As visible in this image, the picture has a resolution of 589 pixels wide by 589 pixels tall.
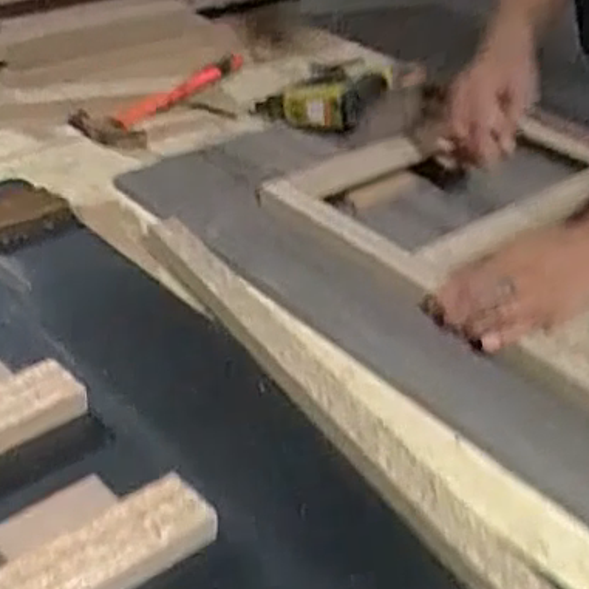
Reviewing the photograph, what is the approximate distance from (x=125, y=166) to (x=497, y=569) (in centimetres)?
64.8

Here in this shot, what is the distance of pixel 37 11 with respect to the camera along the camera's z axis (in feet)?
3.962

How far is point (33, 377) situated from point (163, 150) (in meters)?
0.498

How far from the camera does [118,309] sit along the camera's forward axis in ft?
2.436

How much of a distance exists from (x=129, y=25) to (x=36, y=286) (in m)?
0.601

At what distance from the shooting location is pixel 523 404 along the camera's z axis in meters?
0.733

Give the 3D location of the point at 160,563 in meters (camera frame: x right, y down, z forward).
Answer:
(-0.083, 0.165, 0.531)

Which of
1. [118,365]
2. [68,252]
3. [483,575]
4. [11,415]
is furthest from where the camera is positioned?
[68,252]

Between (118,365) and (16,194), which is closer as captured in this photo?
(118,365)

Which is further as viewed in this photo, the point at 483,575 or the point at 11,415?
the point at 11,415

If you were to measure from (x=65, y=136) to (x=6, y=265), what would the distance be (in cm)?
32.6

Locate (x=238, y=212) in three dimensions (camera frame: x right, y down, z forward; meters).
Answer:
(-0.058, -0.083, 0.904)

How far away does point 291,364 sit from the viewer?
70.3cm

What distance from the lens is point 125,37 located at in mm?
1241

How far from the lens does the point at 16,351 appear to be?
701 millimetres

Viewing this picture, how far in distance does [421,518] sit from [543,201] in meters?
0.471

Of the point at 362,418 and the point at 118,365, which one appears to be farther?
the point at 118,365

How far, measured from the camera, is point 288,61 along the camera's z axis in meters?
1.345

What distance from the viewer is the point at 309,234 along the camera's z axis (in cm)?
87.7

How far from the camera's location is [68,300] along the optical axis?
0.751 meters

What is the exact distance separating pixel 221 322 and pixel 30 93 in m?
0.544

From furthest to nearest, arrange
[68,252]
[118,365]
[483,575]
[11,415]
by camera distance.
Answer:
[68,252], [118,365], [11,415], [483,575]

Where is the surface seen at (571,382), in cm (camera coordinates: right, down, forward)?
(21.7, 7.0, 71.8)
